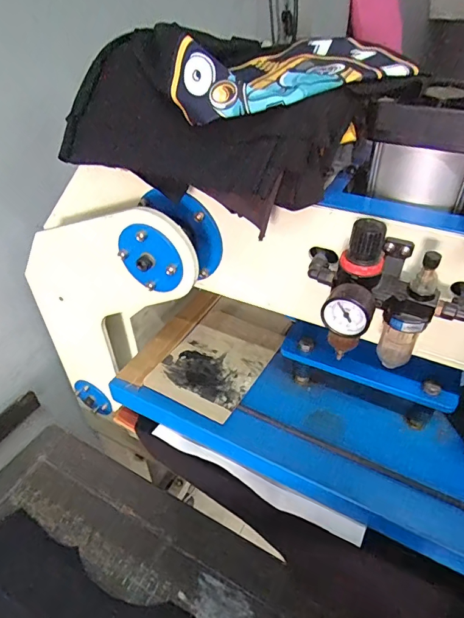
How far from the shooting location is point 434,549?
0.42m

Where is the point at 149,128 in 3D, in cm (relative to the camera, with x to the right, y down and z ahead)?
(-7.7, -16.8, 38.6)

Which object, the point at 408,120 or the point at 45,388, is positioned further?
the point at 45,388

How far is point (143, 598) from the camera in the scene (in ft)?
1.70

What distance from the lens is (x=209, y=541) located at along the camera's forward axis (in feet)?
1.86

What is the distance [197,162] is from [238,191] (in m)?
0.05

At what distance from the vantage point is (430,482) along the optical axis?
0.46m

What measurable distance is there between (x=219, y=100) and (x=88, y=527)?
1.885 ft

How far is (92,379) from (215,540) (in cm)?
33.7

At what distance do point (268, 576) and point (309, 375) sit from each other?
261 millimetres

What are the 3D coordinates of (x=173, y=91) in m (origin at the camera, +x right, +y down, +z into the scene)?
(-0.050, -0.188, 0.359)

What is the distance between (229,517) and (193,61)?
55.9cm

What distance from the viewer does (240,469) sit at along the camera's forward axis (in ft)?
1.74

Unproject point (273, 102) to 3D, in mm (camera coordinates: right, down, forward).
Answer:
(34, -169, 339)

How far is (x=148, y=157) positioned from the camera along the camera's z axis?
399 mm

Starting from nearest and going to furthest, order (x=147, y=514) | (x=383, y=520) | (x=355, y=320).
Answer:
(x=355, y=320) → (x=383, y=520) → (x=147, y=514)

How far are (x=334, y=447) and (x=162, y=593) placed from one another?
28.7 cm

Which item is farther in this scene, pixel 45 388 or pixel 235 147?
pixel 45 388

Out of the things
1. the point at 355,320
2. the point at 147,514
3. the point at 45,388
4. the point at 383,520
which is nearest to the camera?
the point at 355,320

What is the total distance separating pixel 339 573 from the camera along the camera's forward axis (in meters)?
0.50

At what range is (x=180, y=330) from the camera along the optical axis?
2.153 feet

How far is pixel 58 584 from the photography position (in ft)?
1.75
